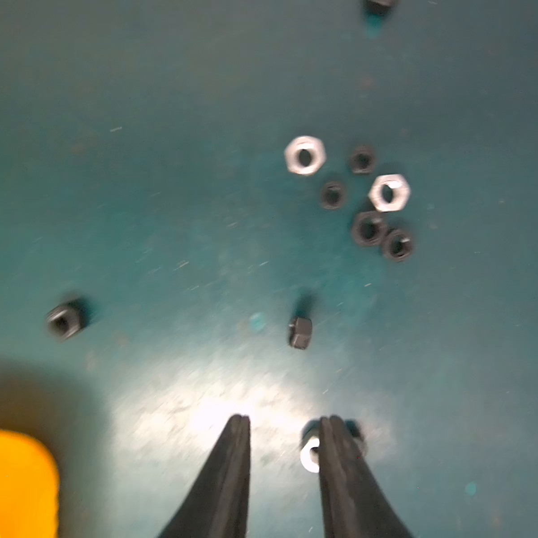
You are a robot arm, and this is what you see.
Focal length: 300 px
the silver nut at x=309, y=144 measured width (millimetres)	30
d(the silver nut at x=309, y=144, the paired black nut at x=399, y=245) (millimetres)	97
lens-to-paired black nut at x=399, y=245 distance (millimetres)	228
the silver nut at x=309, y=144 depth (millimetres)	221
